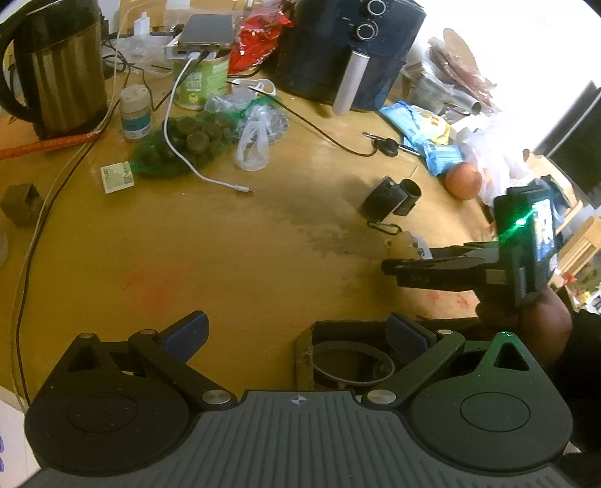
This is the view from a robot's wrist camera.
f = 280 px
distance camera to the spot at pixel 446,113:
0.46 m
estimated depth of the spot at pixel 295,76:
0.43 m
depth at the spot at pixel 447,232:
0.39 m
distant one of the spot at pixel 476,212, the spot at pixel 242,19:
the spot at pixel 476,212
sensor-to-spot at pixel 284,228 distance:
0.32 m
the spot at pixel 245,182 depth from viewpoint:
0.33 m
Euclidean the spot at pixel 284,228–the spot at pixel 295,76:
0.31 m
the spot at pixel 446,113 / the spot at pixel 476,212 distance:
0.21 m
